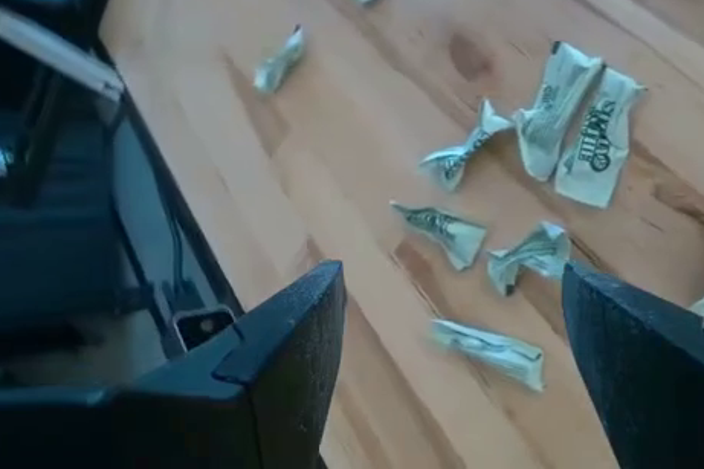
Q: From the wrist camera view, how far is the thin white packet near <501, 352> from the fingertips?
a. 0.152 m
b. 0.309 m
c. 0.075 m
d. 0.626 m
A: a.
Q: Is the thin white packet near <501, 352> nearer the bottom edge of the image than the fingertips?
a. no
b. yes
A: b.
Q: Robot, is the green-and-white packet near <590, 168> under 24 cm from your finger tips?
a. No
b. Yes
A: b.
